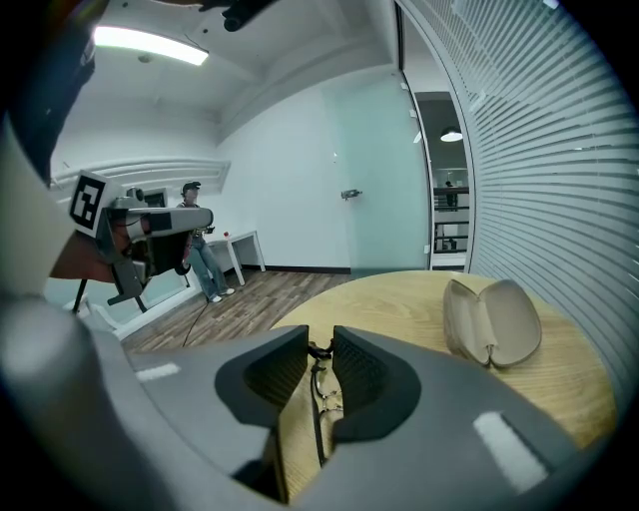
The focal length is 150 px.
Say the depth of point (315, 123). About 147cm.
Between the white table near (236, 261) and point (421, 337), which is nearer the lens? Point (421, 337).
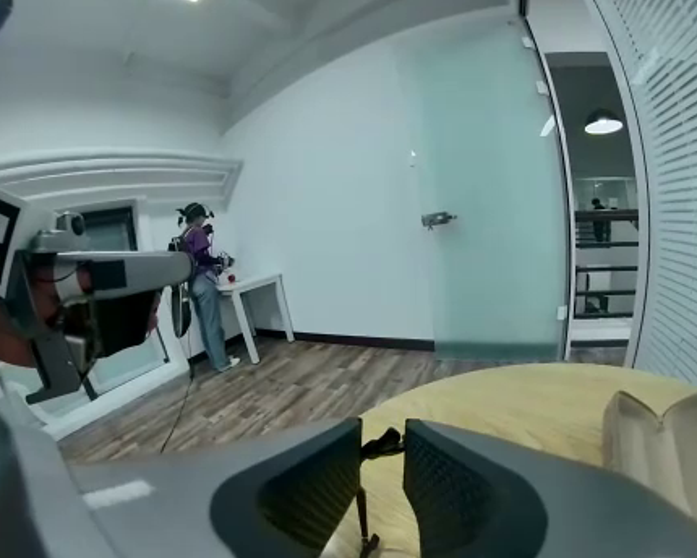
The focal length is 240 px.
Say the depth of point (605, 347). About 114cm.
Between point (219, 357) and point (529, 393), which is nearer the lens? Point (529, 393).
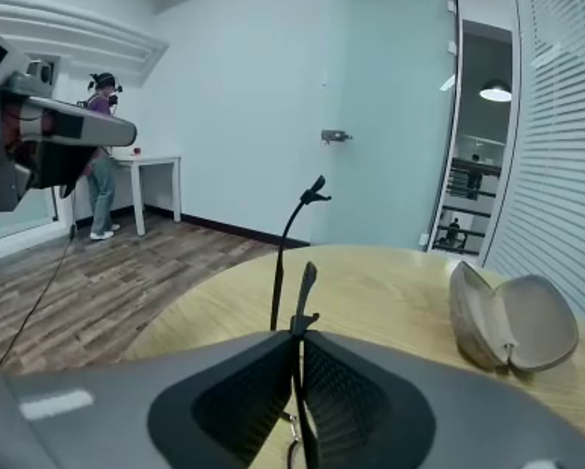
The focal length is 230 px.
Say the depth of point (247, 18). About 156cm.
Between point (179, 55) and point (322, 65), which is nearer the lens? Point (322, 65).
